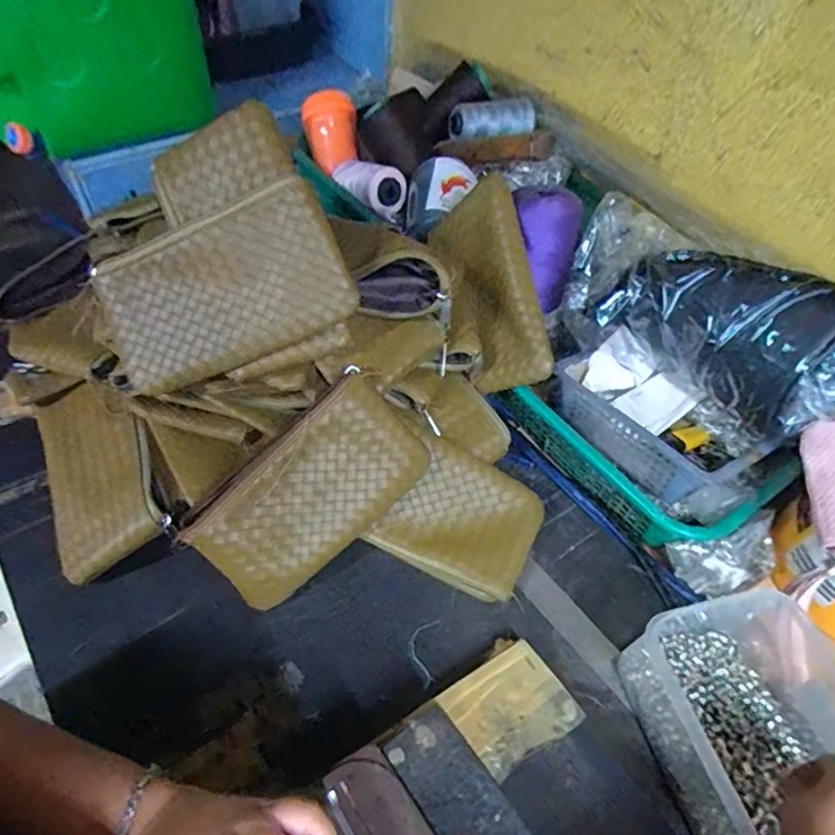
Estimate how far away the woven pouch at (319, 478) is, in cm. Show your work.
Edges: (222, 574), (399, 417)
Physical span ~ 19.8 cm
Span in pixels = sqrt((399 - 222)**2 + (574 - 417)**2) = 237 px
Focal length ~ 550 px
Depth = focal length * physical span / span in pixels = 550 * 19.8 / 237 = 45.9 cm
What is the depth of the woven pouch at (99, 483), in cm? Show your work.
Edges: (80, 382), (117, 563)
Physical span ~ 16.8 cm
Span in pixels = sqrt((117 - 80)**2 + (563 - 382)**2) = 185 px
Depth = focal length * physical span / span in pixels = 550 * 16.8 / 185 = 49.9 cm
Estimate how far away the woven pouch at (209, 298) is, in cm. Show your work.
Edges: (113, 342), (336, 240)
Physical span ~ 19.9 cm
Span in pixels = sqrt((336 - 113)**2 + (342 - 240)**2) = 245 px
Depth = focal length * physical span / span in pixels = 550 * 19.9 / 245 = 44.7 cm
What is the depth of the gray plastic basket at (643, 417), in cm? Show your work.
Edges: (567, 359), (745, 500)
Physical span ~ 21.2 cm
Span in pixels = sqrt((745 - 567)**2 + (500 - 359)**2) = 227 px
Depth = focal length * physical span / span in pixels = 550 * 21.2 / 227 = 51.4 cm
